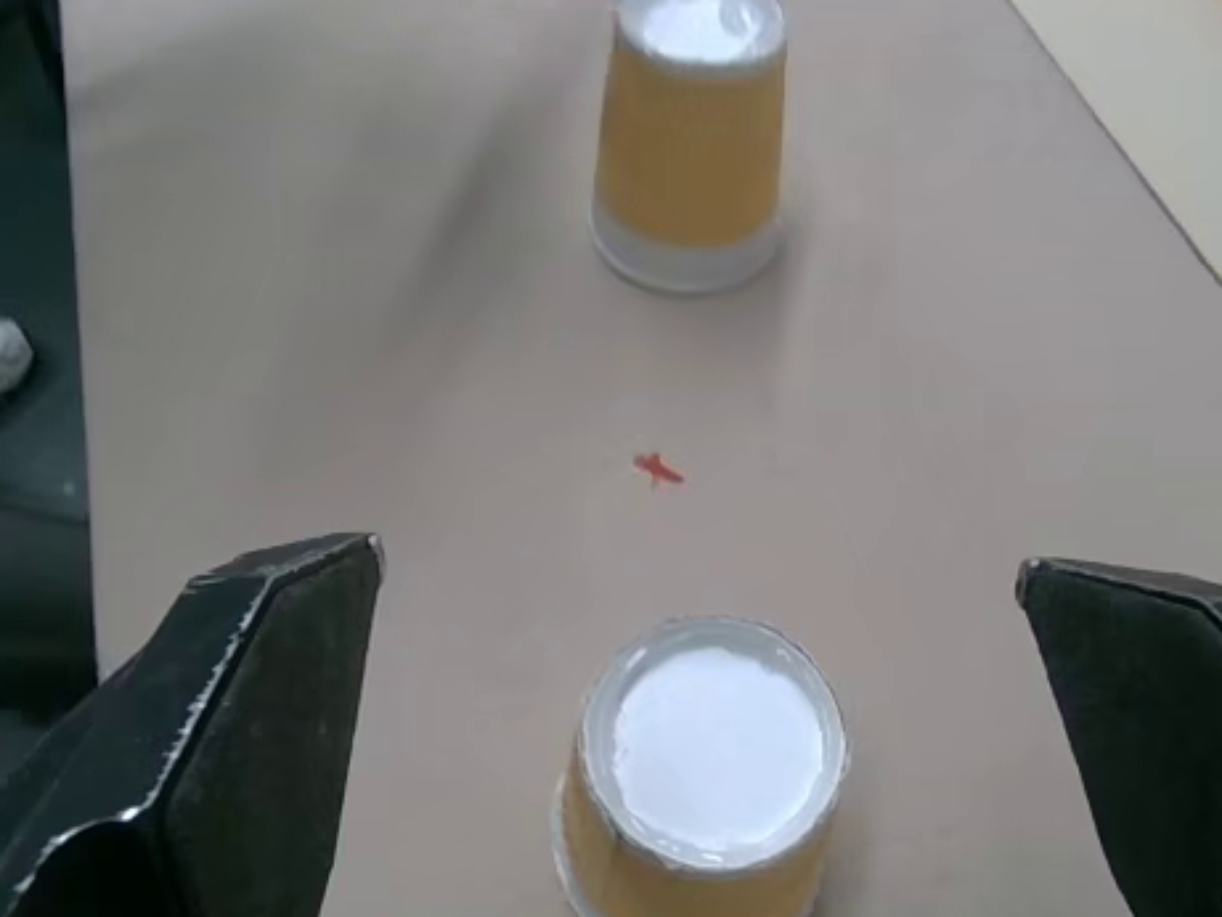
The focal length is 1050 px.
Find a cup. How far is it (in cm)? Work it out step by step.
Position in the image: (693, 96)
Opposite edges: (602, 123), (780, 128)
Apparent span = √((780 − 602)² + (128 − 123)²) = 178 px
Real span ≈ 5.5 cm
Depth = focal length × real span ÷ apparent span = 1050 × 5.5 ÷ 178 = 32.4 cm
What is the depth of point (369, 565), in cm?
10.1
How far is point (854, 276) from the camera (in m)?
0.367
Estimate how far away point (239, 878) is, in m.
0.066
